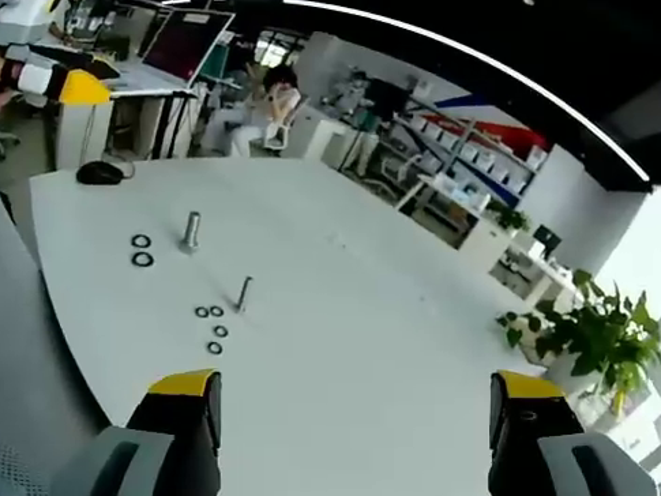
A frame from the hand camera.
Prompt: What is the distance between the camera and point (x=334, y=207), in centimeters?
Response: 89

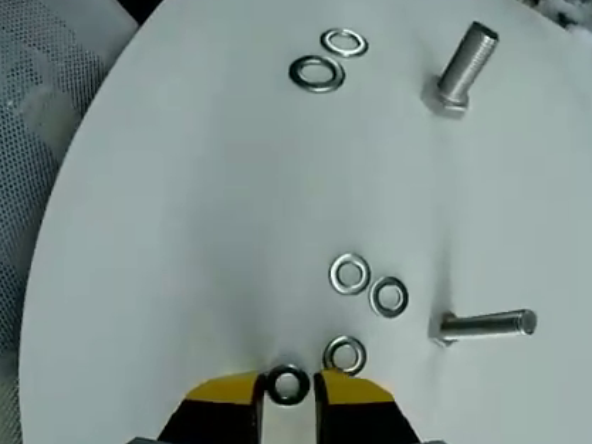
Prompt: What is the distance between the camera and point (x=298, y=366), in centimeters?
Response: 12

